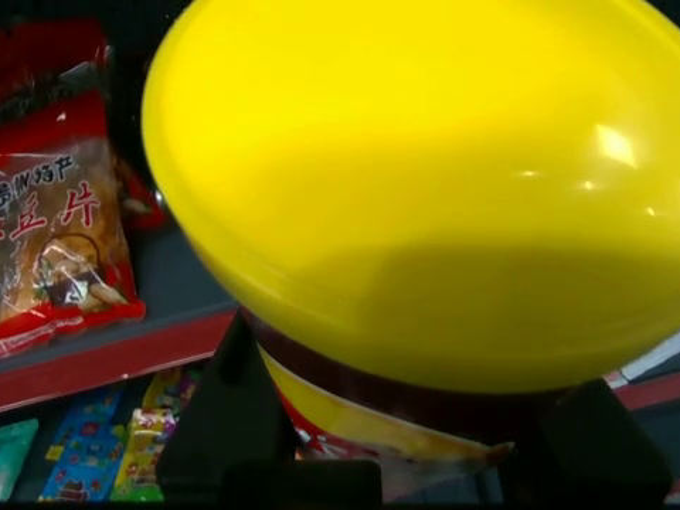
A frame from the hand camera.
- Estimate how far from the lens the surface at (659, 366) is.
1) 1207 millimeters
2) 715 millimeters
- 2) 715 millimeters
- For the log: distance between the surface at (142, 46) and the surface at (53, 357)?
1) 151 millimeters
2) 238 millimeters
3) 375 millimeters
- 3) 375 millimeters
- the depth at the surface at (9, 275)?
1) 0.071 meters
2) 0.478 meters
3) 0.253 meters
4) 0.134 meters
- 2) 0.478 meters
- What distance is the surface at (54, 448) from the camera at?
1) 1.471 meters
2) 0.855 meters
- 2) 0.855 meters
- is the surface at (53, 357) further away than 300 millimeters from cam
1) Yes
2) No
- 1) Yes
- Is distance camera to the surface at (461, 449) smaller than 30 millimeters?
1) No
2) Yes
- 1) No
